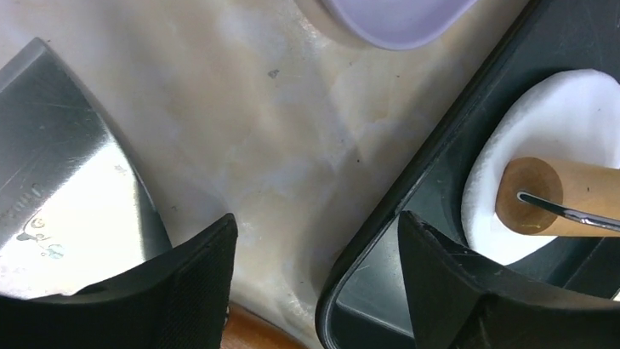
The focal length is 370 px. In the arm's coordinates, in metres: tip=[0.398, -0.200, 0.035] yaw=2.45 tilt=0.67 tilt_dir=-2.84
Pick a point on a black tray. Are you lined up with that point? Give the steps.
Black tray: at (595, 21)
Spot straight below the gripper: (304, 204)
Offset right in the image ≈ 0.170 m
Offset up in the image ≈ 0.082 m
Image right, in the arm's axes = (cos(yaw), sin(yaw)) = (cos(2.45), sin(2.45)) = (-0.770, 0.638)
Image up, in the arm's axes = (-sin(yaw), cos(yaw)) = (-0.638, -0.770)
Move = offset right × image right + offset up × image up = 0.170 × (-0.770, 0.638) + 0.082 × (-0.638, -0.770) = (-0.183, 0.045) m
Goal = tip + move = (0.398, -0.200) + (-0.183, 0.045) = (0.215, -0.155) m
Length of the move = √((-0.183)² + 0.045²) = 0.188 m
Lined up (within 0.02 m)? 0.188 ≥ 0.02, so no
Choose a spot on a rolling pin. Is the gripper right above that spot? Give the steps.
Rolling pin: at (612, 193)
Spot straight below the gripper: (304, 204)
Offset right in the image ≈ 0.142 m
Offset up in the image ≈ 0.001 m
Image right, in the arm's axes = (cos(yaw), sin(yaw)) = (cos(2.45), sin(2.45)) = (-0.770, 0.638)
Image up, in the arm's axes = (-sin(yaw), cos(yaw)) = (-0.638, -0.770)
Move = offset right × image right + offset up × image up = 0.142 × (-0.770, 0.638) + 0.001 × (-0.638, -0.770) = (-0.110, 0.090) m
Goal = tip + move = (0.398, -0.200) + (-0.110, 0.090) = (0.288, -0.110) m
Length of the move = √((-0.110)² + 0.090²) = 0.142 m
Lined up (within 0.02 m)? 0.142 ≥ 0.02, so no
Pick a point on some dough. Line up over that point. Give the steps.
Dough: at (565, 121)
Spot straight below the gripper: (304, 204)
Offset right in the image ≈ 0.148 m
Offset up in the image ≈ 0.030 m
Image right, in the arm's axes = (cos(yaw), sin(yaw)) = (cos(2.45), sin(2.45)) = (-0.770, 0.638)
Image up, in the arm's axes = (-sin(yaw), cos(yaw)) = (-0.638, -0.770)
Move = offset right × image right + offset up × image up = 0.148 × (-0.770, 0.638) + 0.030 × (-0.638, -0.770) = (-0.133, 0.071) m
Goal = tip + move = (0.398, -0.200) + (-0.133, 0.071) = (0.265, -0.129) m
Length of the move = √((-0.133)² + 0.071²) = 0.151 m
Lined up before moving (within 0.02 m)? 0.151 ≥ 0.02, so no
